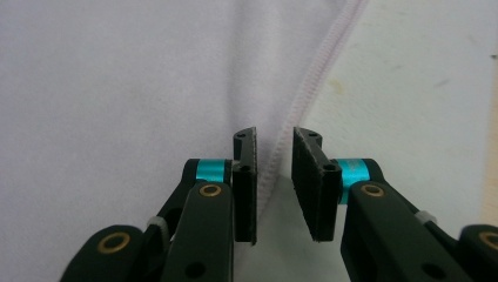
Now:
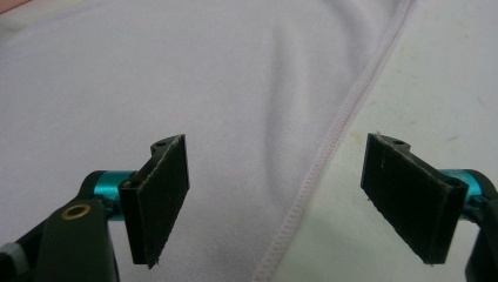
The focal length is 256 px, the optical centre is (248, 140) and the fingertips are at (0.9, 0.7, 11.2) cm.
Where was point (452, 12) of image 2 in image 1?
out of view
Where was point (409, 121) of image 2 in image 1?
[394, 65]
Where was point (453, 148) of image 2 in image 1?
[442, 94]
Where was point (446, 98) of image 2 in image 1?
[436, 37]
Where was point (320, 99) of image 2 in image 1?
[293, 42]
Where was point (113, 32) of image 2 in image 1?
out of view
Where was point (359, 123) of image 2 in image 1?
[339, 70]
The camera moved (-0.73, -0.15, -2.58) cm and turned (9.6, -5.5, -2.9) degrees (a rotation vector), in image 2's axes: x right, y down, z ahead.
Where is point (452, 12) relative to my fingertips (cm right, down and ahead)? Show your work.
Match in image 1: out of view, so can't triangulate
Depth ≈ 23.2 cm
Right of the camera ≈ 18.7 cm
Down from the camera ≈ -11.7 cm
Offset = (right, down, depth) - fingertips = (18.7, -11.7, 23.2) - (0.9, 0.7, 11.2) = (17.8, -12.4, 12.0) cm
Between the fingers? no
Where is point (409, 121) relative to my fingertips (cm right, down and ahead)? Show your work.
Match in image 1: (394, 65)
Lens distortion: small
Corrected for the turn = (394, 65) rotated by (-9.6, 5.5, 2.9) degrees = (426, 115)
Shift in x = 426 - 409 = 17 px
Pixels from centre = 426 - 248 = 178 px
Depth = (focal length * move right - pixels from centre * move ahead) / shift = (256 * (-0.73) - 178 * (-2.58)) / 17 = (-186.88 - (-459.24)) / 17 = 272.36 / 17 = 16.0 cm
Right of the camera = (x - centre x) * depth / focal length = (409 - 248) * 16.0 / 256 = 10.1 cm
Down from the camera = (y - centre y) * depth / focal length = (121 - 140) * 16.0 / 256 = -1.2 cm
Offset = (right, down, depth) - fingertips = (10.1, -1.2, 16.0) - (0.9, 0.7, 11.2) = (9.2, -1.9, 4.8) cm
Between the fingers? no
